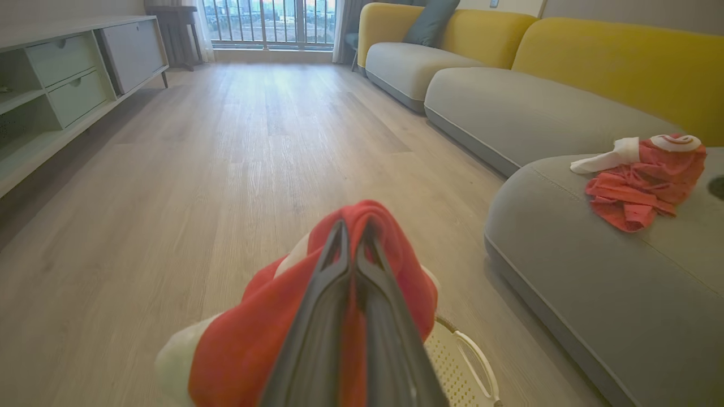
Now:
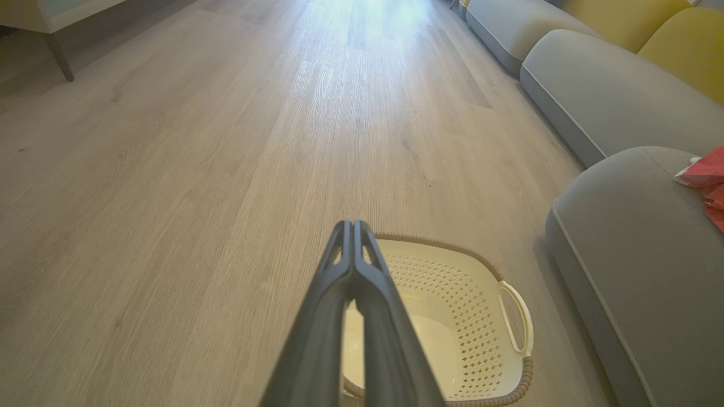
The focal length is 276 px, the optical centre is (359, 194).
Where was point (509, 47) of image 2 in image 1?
[409, 93]
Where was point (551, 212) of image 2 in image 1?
[484, 237]
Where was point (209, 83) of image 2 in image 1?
[140, 218]
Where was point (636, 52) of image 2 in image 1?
[509, 68]
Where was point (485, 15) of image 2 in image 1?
[382, 71]
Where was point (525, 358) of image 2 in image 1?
[495, 403]
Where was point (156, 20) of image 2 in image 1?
[74, 169]
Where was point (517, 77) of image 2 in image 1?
[424, 115]
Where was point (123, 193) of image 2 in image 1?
[72, 370]
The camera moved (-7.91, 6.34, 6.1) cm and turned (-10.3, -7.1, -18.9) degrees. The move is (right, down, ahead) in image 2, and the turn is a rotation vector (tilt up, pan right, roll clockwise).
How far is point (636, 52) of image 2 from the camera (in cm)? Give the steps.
Match in image 1: (509, 68)
Lens distortion: too large to triangulate
Depth ≈ 152.5 cm
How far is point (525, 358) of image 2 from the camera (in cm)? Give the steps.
Match in image 1: (495, 403)
Lens distortion: too large to triangulate
Depth ≈ 37.2 cm
